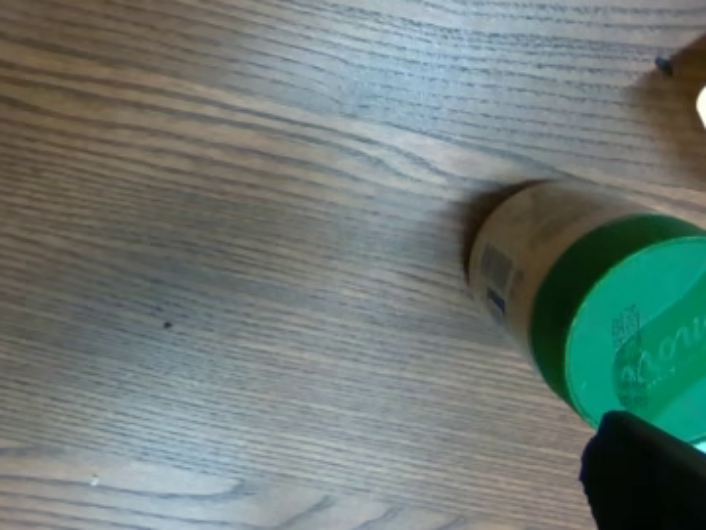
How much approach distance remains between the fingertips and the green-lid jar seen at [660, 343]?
73mm.
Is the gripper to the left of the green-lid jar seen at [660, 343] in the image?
Yes.
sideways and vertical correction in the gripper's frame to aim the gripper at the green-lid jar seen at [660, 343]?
108mm to the right, 39mm down.
